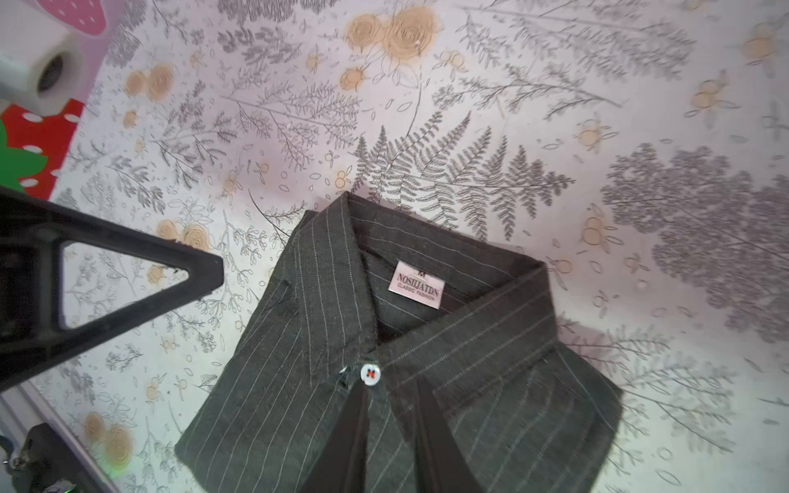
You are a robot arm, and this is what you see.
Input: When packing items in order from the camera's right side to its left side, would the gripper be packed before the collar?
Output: No
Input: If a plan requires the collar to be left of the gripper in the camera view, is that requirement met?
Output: No
